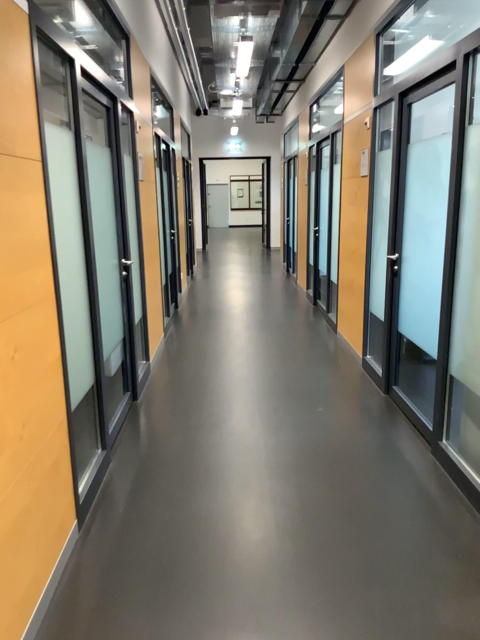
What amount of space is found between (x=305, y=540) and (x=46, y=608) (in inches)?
40.9

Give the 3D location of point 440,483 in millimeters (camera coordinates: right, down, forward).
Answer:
(1015, 824, 2693)

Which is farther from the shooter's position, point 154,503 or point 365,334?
point 365,334

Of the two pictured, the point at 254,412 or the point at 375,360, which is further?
the point at 375,360

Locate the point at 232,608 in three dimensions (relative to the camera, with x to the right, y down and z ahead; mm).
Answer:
(-28, 1029, 1901)

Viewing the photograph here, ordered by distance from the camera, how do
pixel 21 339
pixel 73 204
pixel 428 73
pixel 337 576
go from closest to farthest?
pixel 21 339, pixel 337 576, pixel 73 204, pixel 428 73

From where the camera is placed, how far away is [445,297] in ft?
8.63

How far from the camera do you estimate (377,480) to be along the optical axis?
2729 millimetres

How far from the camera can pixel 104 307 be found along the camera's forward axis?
10.1 ft

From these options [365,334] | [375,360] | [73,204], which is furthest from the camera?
[365,334]

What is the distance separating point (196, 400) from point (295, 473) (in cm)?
123

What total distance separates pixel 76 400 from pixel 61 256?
66cm

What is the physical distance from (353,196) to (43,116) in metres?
3.07

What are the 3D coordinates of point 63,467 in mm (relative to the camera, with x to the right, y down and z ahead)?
(-724, 609, 2194)

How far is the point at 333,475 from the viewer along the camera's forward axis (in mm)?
2787

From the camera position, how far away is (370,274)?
4267mm

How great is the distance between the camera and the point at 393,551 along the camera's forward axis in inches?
86.5

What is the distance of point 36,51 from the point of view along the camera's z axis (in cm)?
192

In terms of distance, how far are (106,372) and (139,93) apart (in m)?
2.35

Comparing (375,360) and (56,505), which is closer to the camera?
(56,505)

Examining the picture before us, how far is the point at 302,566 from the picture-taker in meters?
2.12

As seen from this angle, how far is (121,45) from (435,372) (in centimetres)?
309

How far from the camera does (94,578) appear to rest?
2066mm
